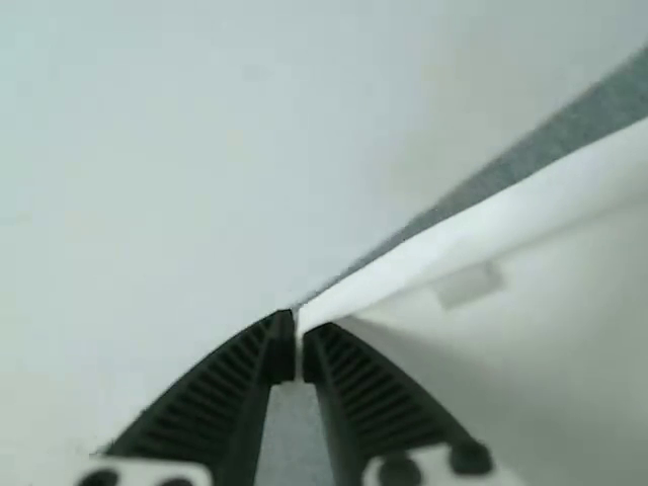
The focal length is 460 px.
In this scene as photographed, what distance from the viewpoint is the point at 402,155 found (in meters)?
0.321

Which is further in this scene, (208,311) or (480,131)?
(208,311)

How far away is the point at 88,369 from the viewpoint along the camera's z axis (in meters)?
0.392

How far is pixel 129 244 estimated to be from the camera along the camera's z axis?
0.320 m

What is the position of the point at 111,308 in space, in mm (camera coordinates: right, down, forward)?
(-162, 51, 354)

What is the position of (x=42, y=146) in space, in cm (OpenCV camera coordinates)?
(-16.3, -5.6, 26.6)

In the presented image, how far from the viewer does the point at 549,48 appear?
294 mm

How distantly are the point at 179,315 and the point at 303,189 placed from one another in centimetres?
15.1

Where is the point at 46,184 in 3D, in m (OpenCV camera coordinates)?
(-0.168, -0.035, 0.279)

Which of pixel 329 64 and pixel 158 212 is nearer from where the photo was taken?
pixel 329 64

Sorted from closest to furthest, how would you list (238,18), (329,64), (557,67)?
1. (238,18)
2. (329,64)
3. (557,67)

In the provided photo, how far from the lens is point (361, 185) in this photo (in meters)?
0.330

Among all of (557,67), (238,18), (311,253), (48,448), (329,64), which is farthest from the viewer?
(48,448)

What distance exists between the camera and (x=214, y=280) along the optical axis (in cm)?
35.9

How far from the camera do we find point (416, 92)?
294 mm

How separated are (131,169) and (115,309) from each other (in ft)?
0.416

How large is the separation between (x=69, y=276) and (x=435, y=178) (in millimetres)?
274

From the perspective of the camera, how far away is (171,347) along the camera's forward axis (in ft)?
1.301

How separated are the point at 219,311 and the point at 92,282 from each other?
0.320ft

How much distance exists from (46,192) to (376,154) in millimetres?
212

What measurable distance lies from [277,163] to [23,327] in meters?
0.233

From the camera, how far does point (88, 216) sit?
0.983 feet

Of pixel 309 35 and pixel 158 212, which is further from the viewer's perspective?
pixel 158 212
